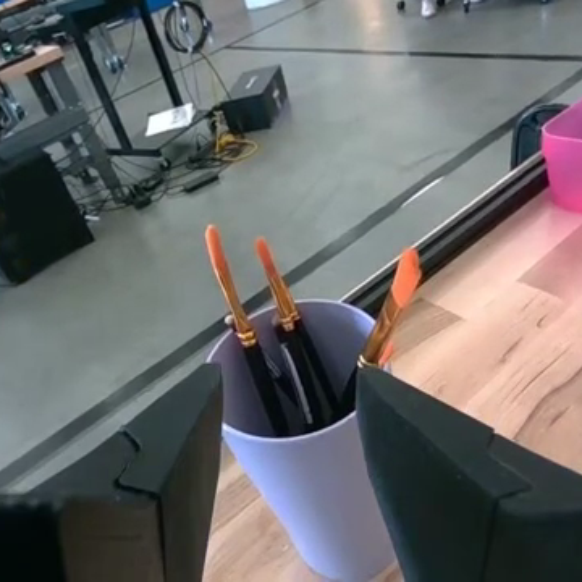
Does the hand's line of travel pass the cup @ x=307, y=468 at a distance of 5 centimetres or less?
no
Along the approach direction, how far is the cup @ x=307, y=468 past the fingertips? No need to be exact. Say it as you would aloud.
six centimetres
